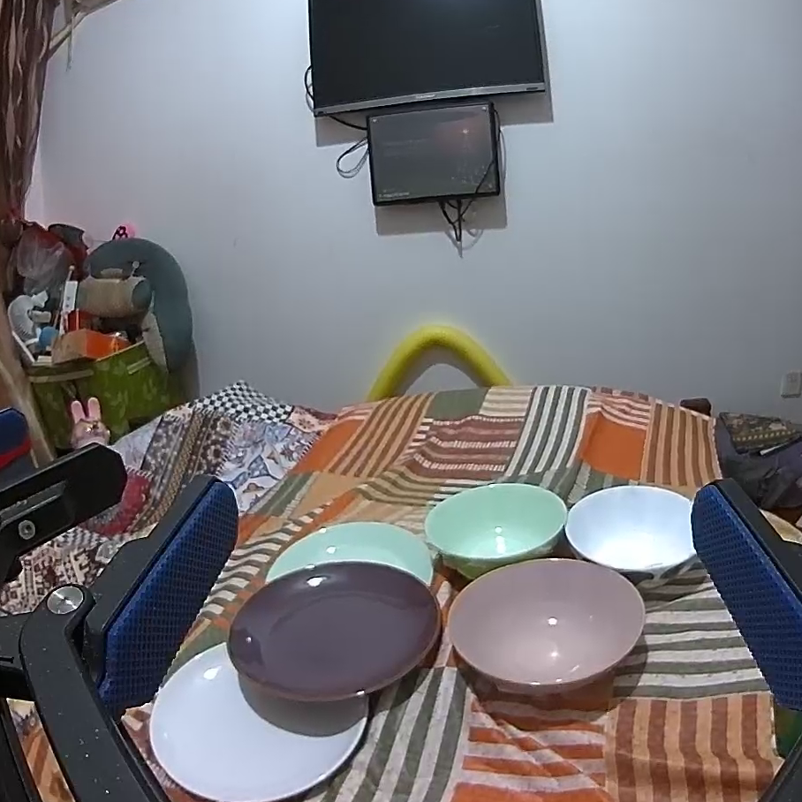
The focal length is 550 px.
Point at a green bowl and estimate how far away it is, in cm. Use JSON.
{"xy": [484, 527], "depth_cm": 56.9}
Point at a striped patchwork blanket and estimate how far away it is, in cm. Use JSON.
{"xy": [616, 786], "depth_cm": 26.0}
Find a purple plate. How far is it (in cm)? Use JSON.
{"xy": [336, 631], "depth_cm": 43.2}
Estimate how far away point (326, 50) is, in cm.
152.3
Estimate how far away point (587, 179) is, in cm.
161.8
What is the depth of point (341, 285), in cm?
177.4
